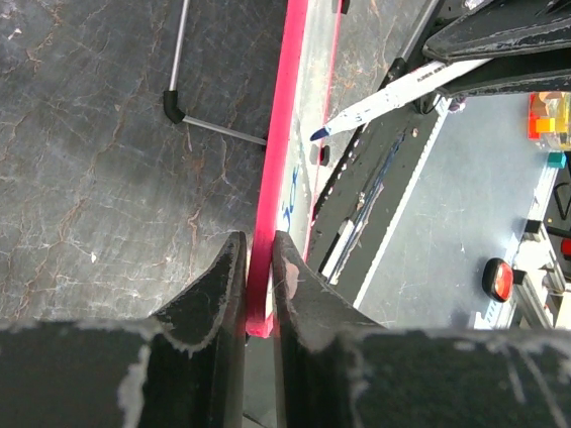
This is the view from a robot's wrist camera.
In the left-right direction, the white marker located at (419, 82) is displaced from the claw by 6.2 centimetres to the right.
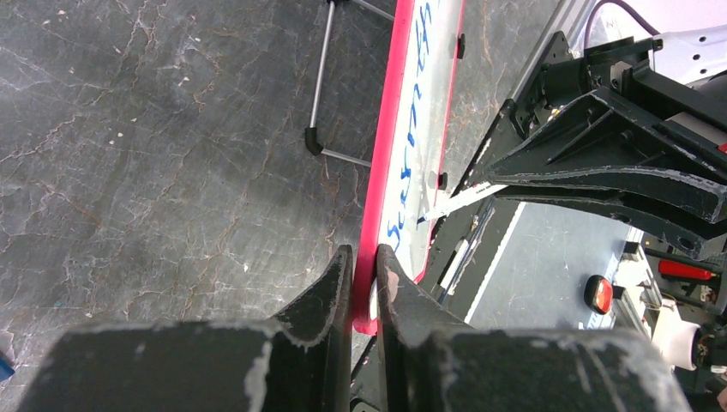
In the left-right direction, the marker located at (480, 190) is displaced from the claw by 7.7 centimetres to the right.
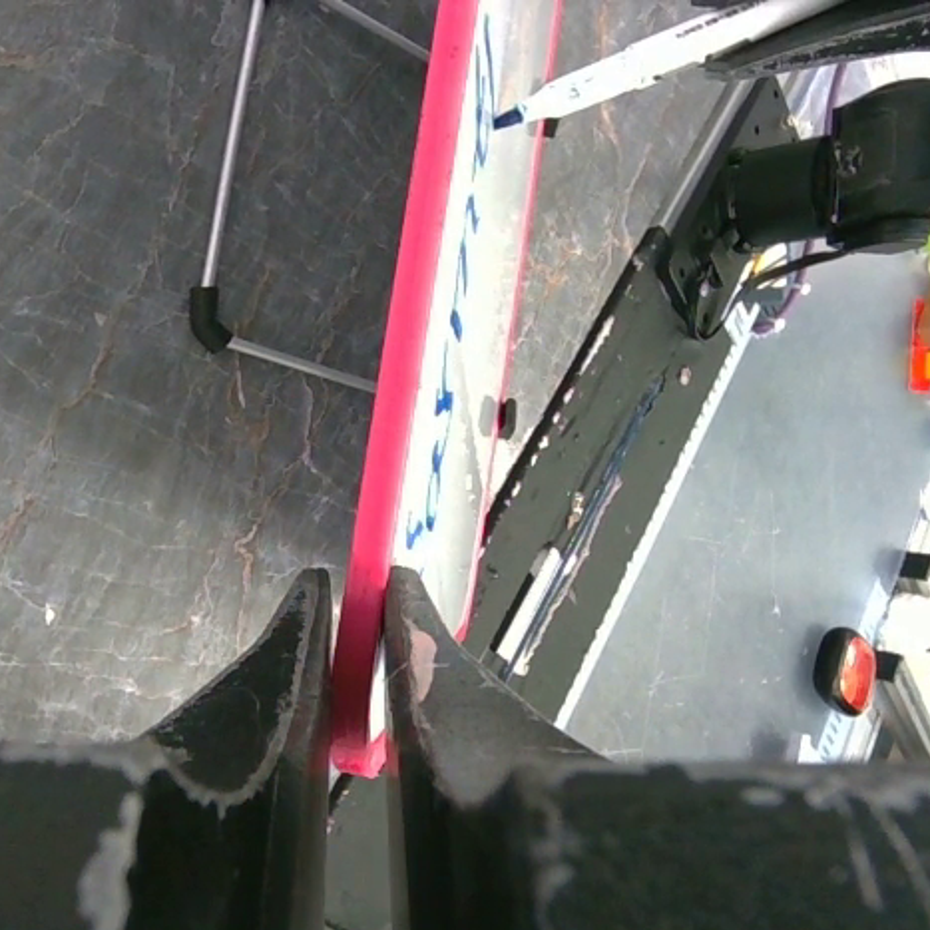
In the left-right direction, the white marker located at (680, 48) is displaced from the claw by 7.3 centimetres to the right.
